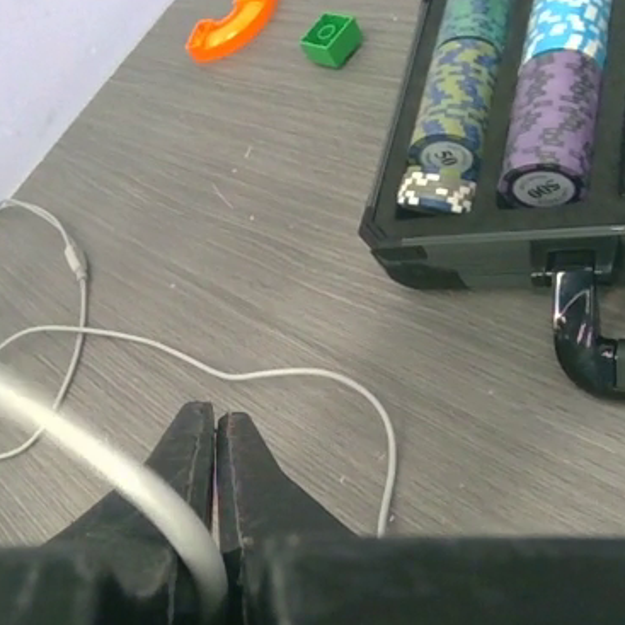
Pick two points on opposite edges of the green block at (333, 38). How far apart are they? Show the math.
Real span ≈ 4.0 cm
Opposite edges: (315, 61), (351, 17)
Span in pixels = √((351 - 315)² + (61 - 17)²) = 57 px
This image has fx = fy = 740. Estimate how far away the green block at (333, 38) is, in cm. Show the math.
Distance = focal length × real span / span in pixels = 740 × 4.0 / 57 = 51.9 cm
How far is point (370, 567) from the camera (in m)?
0.034
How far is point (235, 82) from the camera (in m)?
0.604
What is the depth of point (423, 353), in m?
0.390
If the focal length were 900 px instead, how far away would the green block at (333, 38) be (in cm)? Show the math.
Distance = focal length × real span / span in pixels = 900 × 4.0 / 57 = 63.2 cm
